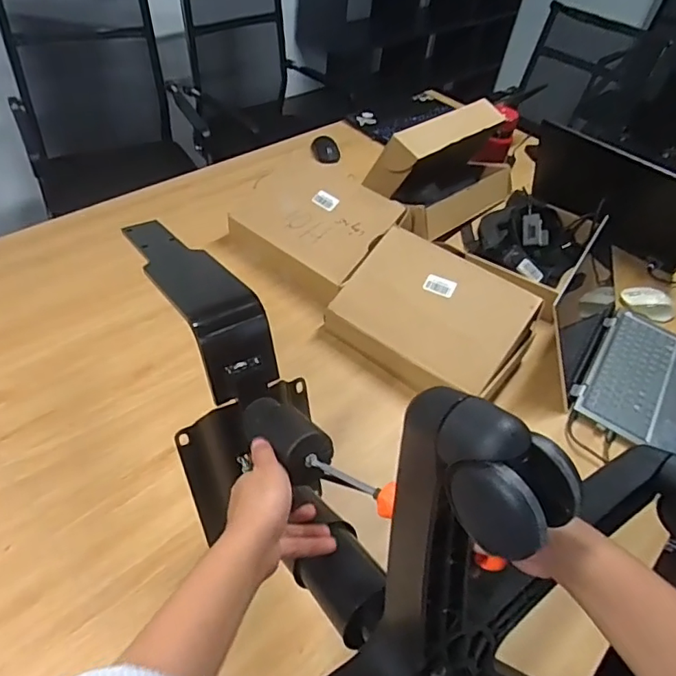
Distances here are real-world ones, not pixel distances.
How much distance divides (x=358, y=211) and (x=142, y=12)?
1362 mm

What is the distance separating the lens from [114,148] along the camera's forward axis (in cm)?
213.5

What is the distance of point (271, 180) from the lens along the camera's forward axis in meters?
1.207

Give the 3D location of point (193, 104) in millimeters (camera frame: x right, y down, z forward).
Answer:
(-546, -880, 2005)

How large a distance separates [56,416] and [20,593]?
25.7cm

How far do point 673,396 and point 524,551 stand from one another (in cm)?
86.7

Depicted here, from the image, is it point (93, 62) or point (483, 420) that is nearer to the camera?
point (483, 420)

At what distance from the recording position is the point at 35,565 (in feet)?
2.123

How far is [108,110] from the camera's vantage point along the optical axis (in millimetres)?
2047

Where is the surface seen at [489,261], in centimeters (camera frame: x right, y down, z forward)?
(29.8, -15.1, 104.7)

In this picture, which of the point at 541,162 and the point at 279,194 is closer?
the point at 279,194

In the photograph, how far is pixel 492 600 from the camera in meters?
0.411

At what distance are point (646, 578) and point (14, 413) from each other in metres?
0.826

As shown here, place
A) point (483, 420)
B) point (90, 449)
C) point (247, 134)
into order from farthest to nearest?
1. point (247, 134)
2. point (90, 449)
3. point (483, 420)

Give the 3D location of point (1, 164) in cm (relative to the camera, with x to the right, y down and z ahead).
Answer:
(-133.5, -68.9, 210.9)

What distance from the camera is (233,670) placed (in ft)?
1.929

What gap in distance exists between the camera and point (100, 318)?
1.021 meters

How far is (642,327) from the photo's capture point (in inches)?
41.44

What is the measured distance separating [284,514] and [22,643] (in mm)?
416

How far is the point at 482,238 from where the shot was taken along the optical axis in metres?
1.105

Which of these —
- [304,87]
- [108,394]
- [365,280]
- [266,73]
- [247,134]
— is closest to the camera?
[108,394]

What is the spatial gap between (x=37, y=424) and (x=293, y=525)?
504mm

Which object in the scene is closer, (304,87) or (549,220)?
(549,220)
